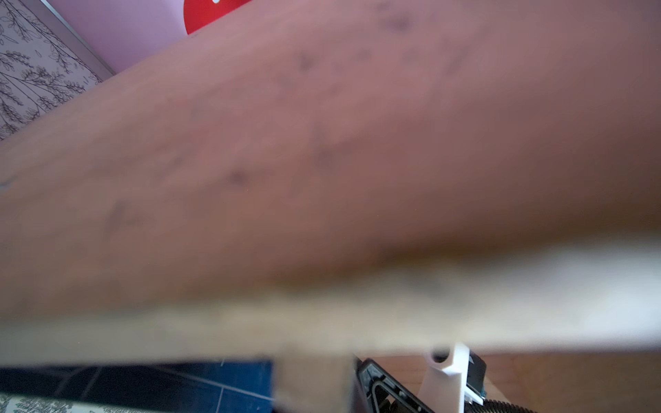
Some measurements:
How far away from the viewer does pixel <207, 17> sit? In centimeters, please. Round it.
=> 28 cm
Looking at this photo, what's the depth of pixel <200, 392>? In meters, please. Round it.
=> 0.07 m
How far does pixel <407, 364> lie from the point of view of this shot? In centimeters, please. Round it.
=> 32 cm
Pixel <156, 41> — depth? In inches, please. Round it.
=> 12 in
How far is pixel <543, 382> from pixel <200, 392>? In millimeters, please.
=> 312 mm
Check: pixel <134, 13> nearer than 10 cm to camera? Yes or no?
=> No
